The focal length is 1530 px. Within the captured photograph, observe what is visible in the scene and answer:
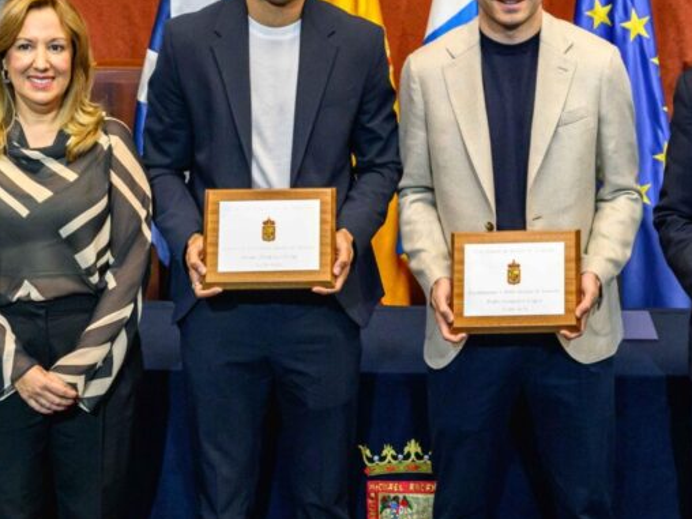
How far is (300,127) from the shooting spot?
10.1ft

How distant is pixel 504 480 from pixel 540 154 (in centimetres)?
77

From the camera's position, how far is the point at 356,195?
10.3 feet

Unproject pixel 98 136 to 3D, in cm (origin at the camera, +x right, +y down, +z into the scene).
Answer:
(-49, -24, 309)

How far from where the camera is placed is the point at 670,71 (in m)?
5.14

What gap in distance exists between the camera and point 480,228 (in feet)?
10.0

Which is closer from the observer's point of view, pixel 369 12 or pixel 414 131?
pixel 414 131

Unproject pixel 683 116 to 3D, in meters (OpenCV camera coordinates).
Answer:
(0.67, -0.29, 3.05)

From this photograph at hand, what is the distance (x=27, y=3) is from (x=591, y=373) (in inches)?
52.4

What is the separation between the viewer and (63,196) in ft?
9.97

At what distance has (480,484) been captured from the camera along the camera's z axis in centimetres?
315

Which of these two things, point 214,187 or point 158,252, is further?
point 158,252

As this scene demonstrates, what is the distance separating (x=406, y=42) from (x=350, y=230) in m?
2.18

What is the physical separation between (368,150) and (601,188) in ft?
1.59

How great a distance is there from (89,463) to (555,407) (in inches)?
37.3

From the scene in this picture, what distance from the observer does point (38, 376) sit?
299 centimetres

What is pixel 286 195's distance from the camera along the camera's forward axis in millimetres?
2978

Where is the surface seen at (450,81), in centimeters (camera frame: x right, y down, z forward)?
(21, -35, 305)

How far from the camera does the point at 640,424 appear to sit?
10.9 feet

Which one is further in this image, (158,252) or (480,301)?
(158,252)

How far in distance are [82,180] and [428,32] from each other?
2.01 m
